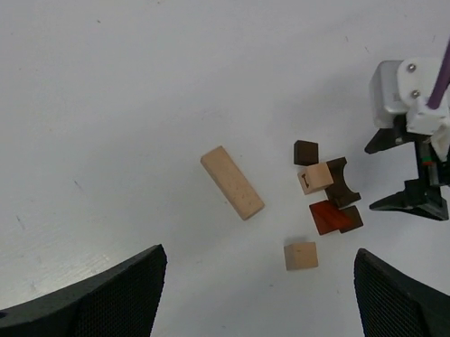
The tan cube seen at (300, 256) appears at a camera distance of 41 centimetres.
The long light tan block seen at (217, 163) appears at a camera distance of 42 centimetres.
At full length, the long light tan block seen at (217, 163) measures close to 9 centimetres.
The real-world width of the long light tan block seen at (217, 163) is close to 3 centimetres.
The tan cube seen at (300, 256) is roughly 4 centimetres across.
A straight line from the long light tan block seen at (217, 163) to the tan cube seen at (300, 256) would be 15 centimetres long.
